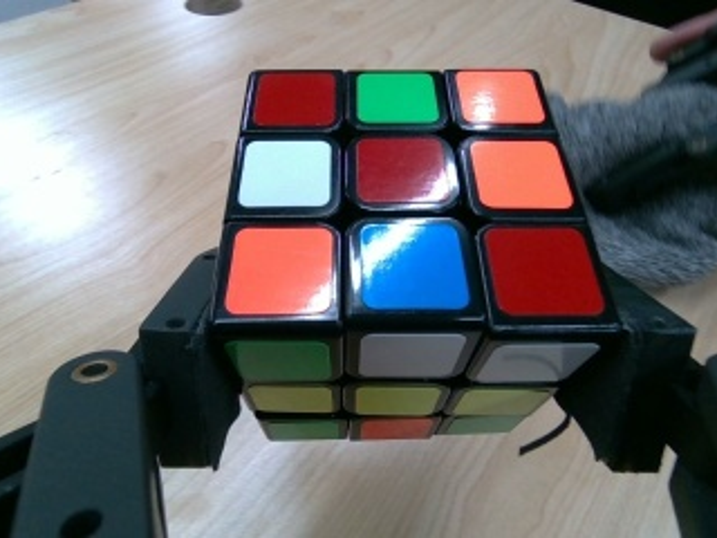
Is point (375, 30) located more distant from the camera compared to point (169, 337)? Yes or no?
Yes
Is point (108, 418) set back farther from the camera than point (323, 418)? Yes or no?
No
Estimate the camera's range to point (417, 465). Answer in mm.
170 mm
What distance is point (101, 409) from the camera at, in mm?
61 mm
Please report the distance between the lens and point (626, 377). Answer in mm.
74 mm
